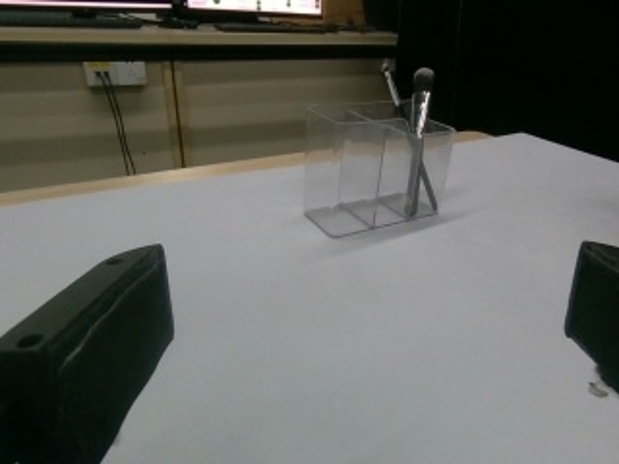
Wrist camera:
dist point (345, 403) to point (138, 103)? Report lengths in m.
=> 1.444 metres.
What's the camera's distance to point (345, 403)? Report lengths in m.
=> 0.212 metres.
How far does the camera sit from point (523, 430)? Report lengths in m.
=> 0.200 metres.
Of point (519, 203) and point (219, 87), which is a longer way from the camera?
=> Point (219, 87).
